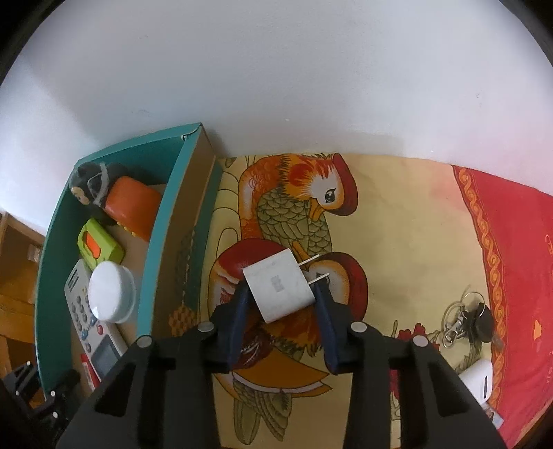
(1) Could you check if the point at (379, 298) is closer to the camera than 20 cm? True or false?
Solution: True.
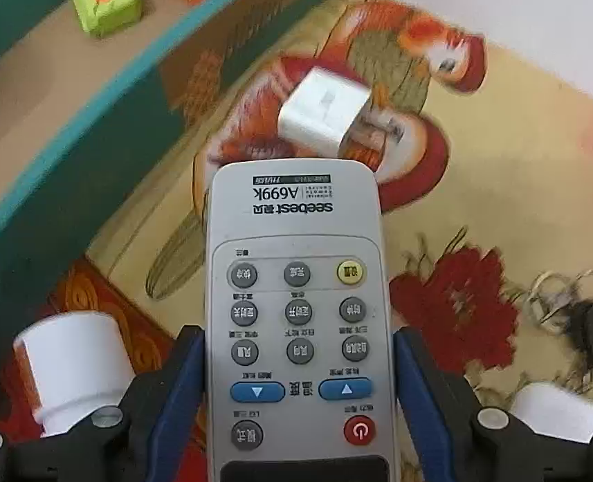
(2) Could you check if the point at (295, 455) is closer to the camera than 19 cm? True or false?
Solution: True.
